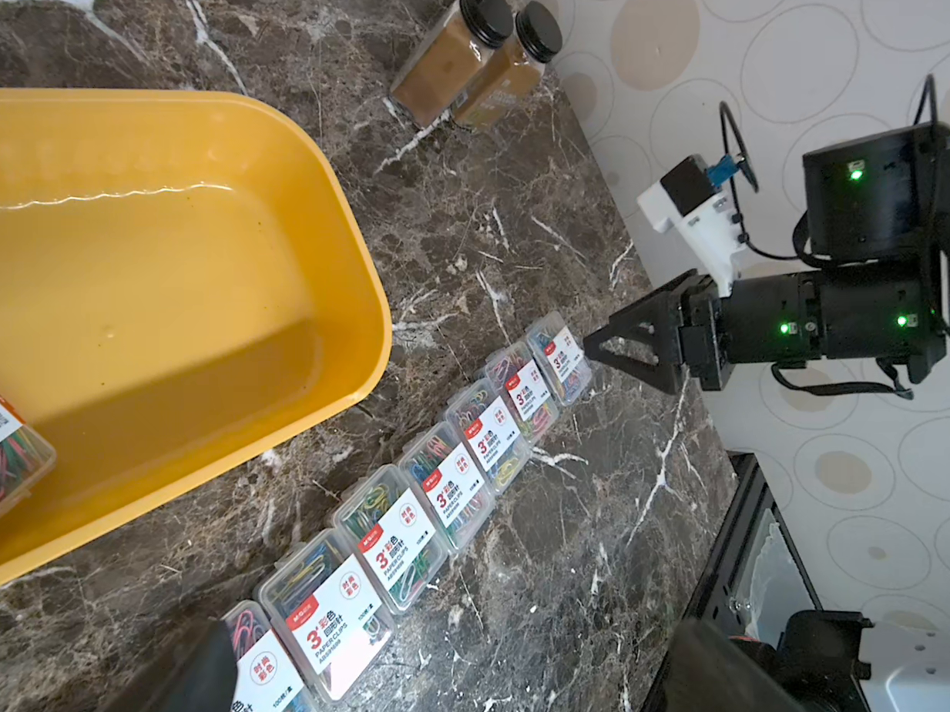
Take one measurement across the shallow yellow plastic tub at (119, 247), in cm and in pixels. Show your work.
Real size ~ 17.3 cm
Edge pixels: (53, 91), (53, 557)
Size in pixels = 557 - 91 = 466 px
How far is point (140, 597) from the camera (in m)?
0.24
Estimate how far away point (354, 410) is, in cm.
34.1
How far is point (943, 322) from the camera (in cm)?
27.1
